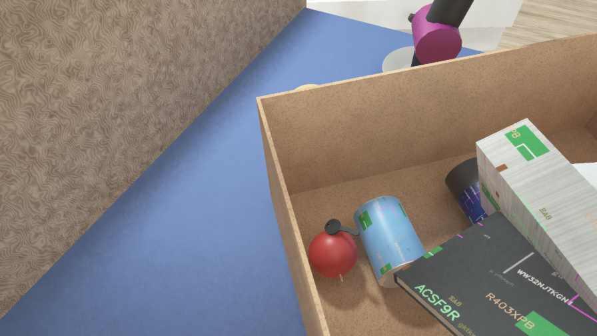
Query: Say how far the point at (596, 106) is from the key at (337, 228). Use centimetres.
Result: 53.1 cm
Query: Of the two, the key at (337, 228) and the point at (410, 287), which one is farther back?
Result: the key at (337, 228)
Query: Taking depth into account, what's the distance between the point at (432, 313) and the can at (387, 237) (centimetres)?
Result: 14.3 cm
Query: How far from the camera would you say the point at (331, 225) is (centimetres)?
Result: 52.2 cm
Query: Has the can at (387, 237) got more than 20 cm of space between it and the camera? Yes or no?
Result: yes
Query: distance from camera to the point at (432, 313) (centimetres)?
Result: 37.3 cm
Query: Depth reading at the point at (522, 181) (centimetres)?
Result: 37.9 cm
